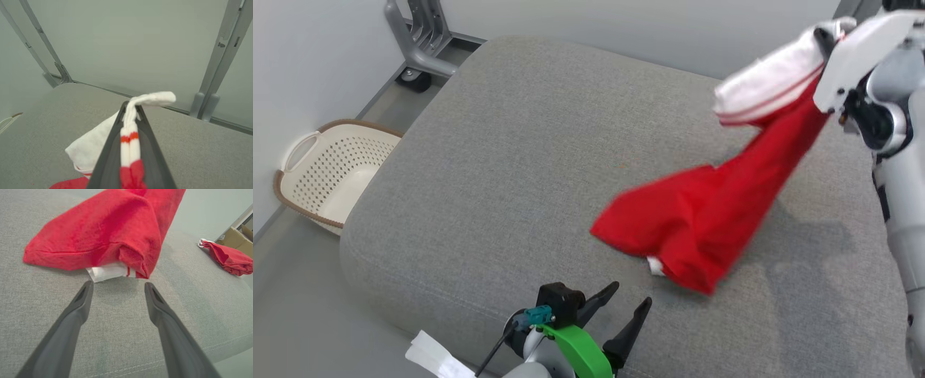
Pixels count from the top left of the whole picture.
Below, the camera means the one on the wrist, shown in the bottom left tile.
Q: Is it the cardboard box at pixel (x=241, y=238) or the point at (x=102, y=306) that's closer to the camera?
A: The point at (x=102, y=306)
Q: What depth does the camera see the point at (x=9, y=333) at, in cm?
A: 11.8 cm
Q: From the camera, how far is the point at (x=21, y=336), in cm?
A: 12.2 cm
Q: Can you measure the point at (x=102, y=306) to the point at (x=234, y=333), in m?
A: 0.312 m
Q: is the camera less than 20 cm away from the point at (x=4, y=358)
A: Yes
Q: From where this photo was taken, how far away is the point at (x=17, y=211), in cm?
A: 20.7 cm
